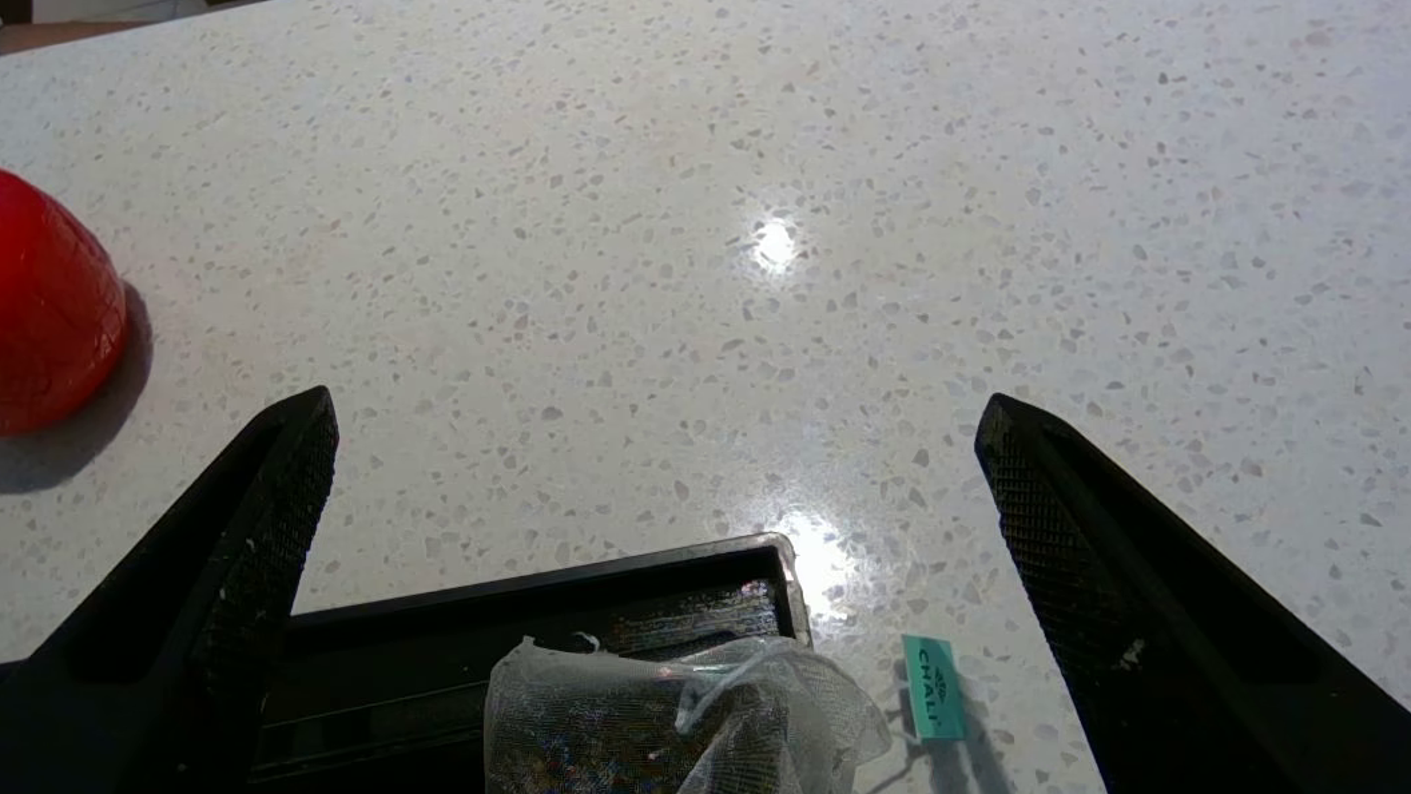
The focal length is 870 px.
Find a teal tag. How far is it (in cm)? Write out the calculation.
Location: (934, 687)
Endpoints: (927, 637), (941, 738)
Span in the image = √((941 − 927)² + (738 − 637)²) = 102 px
Real span ≈ 2.1 cm
Depth = focal length × real span ÷ span in the image = 870 × 2.1 ÷ 102 = 17.9 cm
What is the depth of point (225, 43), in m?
0.316
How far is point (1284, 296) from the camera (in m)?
0.203
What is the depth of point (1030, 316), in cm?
21.5
